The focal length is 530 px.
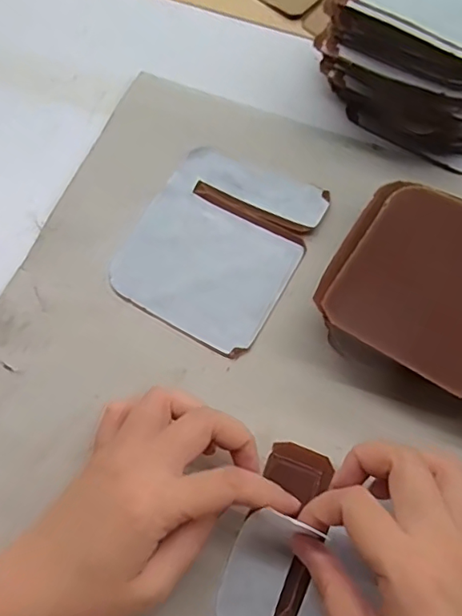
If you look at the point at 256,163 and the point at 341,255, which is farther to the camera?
the point at 256,163

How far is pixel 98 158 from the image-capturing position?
38.2 centimetres

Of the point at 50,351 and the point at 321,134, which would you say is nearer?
the point at 50,351

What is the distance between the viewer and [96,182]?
37.4 centimetres

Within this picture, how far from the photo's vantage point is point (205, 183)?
0.368 metres

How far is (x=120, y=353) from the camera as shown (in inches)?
13.11

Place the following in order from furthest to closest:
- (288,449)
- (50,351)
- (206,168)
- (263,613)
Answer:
(206,168)
(50,351)
(288,449)
(263,613)

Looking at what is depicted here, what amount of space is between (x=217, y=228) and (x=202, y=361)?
93 millimetres

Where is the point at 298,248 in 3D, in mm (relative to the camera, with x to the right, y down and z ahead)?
(45, -40, 349)

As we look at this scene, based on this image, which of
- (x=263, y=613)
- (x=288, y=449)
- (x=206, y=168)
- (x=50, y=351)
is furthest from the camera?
(x=206, y=168)

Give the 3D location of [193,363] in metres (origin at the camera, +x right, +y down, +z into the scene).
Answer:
(-0.023, 0.034, 0.326)

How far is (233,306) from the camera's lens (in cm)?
33.9

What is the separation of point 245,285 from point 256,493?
0.136 metres

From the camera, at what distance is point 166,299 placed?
0.345 metres

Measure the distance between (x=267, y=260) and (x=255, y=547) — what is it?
17.3 centimetres

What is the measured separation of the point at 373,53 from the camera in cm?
32.3

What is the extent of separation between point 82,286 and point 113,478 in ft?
0.464

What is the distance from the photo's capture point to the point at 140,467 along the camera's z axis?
0.255 m

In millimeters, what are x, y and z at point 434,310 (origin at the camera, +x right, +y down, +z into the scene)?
(117, 1, 297)

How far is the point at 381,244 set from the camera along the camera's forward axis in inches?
12.12

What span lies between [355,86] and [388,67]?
0.125 ft

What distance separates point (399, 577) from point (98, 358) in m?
0.210

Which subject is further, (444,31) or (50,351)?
(50,351)
